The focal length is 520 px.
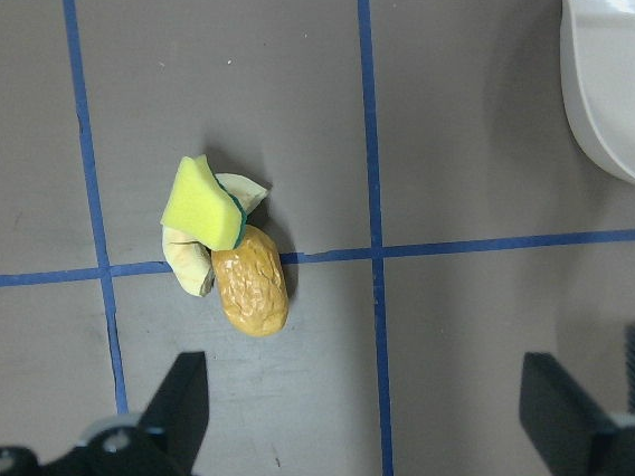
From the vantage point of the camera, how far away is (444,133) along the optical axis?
437mm

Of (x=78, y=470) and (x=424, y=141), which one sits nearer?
(x=78, y=470)

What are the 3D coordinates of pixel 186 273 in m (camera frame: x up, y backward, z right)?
(-0.029, -0.426, -0.108)

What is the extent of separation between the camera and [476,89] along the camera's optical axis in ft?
1.421

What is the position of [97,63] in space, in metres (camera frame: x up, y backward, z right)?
(0.146, -0.432, -0.183)

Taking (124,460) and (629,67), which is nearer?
(124,460)

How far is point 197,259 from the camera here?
42.5 cm

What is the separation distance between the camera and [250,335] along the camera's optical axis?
41.8 centimetres

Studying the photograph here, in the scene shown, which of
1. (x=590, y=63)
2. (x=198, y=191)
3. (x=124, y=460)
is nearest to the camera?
(x=124, y=460)

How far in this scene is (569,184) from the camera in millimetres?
442

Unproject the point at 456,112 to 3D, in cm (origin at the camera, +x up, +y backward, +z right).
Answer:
(10.6, -43.5, 11.8)

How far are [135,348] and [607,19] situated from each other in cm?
48.8

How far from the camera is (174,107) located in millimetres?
436

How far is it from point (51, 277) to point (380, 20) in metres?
0.357

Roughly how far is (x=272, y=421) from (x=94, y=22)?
375 mm

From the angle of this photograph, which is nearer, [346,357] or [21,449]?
[21,449]

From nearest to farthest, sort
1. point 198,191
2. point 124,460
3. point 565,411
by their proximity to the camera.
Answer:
point 124,460 < point 565,411 < point 198,191

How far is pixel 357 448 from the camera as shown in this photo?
0.469 meters

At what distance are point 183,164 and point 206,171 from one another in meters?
0.017

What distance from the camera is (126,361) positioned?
46.2 centimetres

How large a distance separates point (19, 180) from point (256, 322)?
0.240m

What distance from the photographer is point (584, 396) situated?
113 millimetres

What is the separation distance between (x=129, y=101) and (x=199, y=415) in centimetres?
37.0
